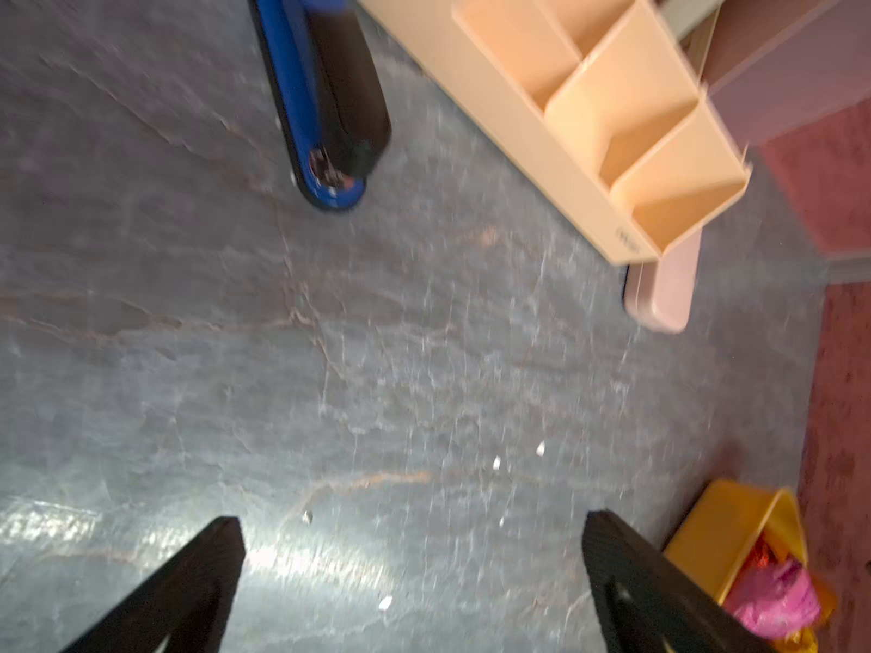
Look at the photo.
Horizontal alignment with the pink bag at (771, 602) requires moving which way, left or right? right
Which way must you shift to be aligned with the blue stapler: left or right? left
is the beige file organiser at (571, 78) more right than the gripper fingers yep
From the fingertips, how far forward (along the gripper axis) is the pink bag? Give it in centimetres. No need to be exact. 12 cm
